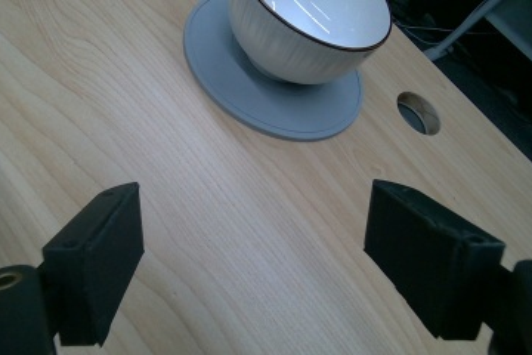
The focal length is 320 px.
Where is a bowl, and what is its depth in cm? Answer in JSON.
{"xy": [306, 40], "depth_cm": 18.5}
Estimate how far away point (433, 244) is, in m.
0.071
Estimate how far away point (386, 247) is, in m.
0.088
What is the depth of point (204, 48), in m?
0.244
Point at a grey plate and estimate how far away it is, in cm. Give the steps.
Pixel: (297, 113)
Opposite edges: (185, 35), (349, 124)
Apparent span = √((349 − 185)² + (124 − 35)²) = 187 px
Physical span ≈ 14.6 cm
Depth = focal length × physical span / apparent span = 320 × 14.6 / 187 = 25.0 cm
